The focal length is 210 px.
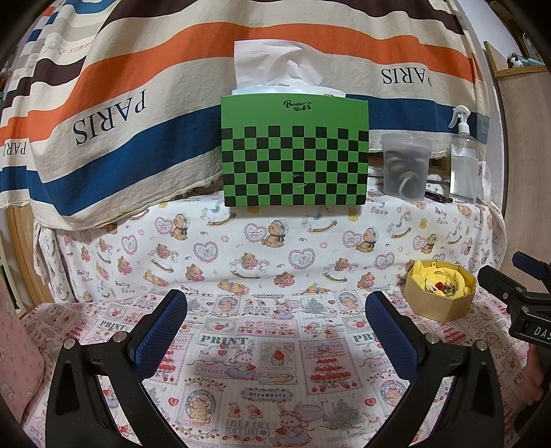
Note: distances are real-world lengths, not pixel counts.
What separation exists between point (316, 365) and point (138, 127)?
35.4cm

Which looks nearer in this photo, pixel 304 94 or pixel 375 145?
pixel 304 94

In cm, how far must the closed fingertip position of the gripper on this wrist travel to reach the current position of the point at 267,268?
16.0

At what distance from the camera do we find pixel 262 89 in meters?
0.230

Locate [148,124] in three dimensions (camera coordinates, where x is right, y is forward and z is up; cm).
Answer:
(-16.4, 21.6, 13.8)

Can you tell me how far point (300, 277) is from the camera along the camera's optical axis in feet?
0.992

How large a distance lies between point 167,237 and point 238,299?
0.137m

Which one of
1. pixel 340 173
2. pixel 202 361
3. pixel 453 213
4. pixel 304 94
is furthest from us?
pixel 453 213

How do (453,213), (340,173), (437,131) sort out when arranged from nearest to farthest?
(340,173) < (453,213) < (437,131)

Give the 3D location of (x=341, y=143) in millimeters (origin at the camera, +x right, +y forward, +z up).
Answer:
(78, 220, 99)

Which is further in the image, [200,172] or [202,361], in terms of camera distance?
[200,172]

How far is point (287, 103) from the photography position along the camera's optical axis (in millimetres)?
203

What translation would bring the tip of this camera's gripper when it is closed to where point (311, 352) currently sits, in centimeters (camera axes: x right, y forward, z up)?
(4.0, 6.6, -9.5)

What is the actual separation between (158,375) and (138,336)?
0.489ft

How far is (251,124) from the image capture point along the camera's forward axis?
0.692 feet

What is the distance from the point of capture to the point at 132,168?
22.9 cm

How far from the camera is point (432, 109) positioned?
0.270 meters

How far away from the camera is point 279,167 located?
229 millimetres

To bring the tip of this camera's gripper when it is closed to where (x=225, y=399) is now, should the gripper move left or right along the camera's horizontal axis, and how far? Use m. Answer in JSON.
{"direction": "left", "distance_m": 0.042}

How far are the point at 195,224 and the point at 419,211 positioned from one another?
0.328 metres

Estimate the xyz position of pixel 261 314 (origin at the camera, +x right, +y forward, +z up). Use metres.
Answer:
(-0.017, 0.258, -0.110)

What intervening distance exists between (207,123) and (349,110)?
0.624ft

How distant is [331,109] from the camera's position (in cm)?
20.6

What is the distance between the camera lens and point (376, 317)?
91 millimetres

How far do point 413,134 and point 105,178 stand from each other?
525mm

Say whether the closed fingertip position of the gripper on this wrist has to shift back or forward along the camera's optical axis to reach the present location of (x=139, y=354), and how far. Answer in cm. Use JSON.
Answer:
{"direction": "back", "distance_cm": 7.4}
